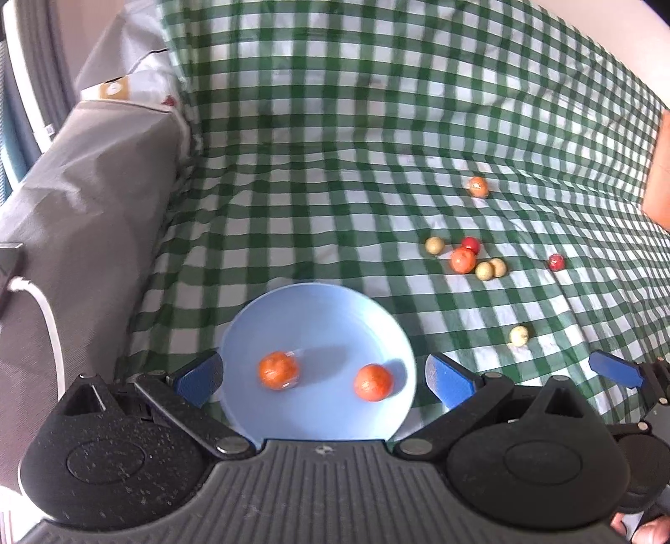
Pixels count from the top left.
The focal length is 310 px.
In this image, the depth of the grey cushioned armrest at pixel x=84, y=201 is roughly 23.8cm.
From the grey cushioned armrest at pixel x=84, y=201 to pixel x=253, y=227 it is 23.6cm.
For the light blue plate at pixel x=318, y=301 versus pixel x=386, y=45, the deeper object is pixel x=386, y=45.
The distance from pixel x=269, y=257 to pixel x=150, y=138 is 23.1cm.
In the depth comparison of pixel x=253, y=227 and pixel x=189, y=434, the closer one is pixel x=189, y=434.
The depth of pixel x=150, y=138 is 32.9cm.
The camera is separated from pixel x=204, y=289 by 35.6cm.
